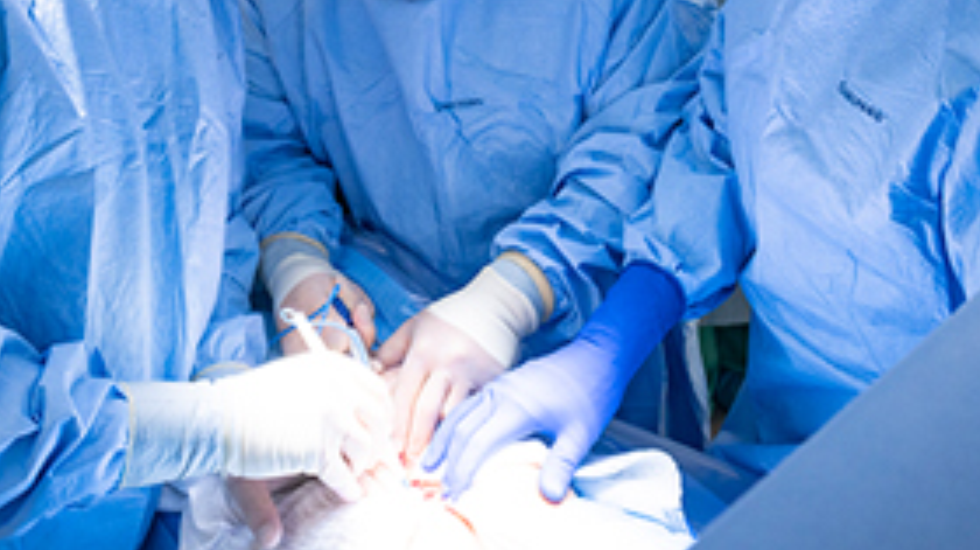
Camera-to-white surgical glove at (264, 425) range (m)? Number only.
1.20
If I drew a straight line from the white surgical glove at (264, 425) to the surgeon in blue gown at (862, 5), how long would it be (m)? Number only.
0.61
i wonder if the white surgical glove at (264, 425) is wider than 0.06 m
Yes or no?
yes
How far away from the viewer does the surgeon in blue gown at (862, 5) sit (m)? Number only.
1.21
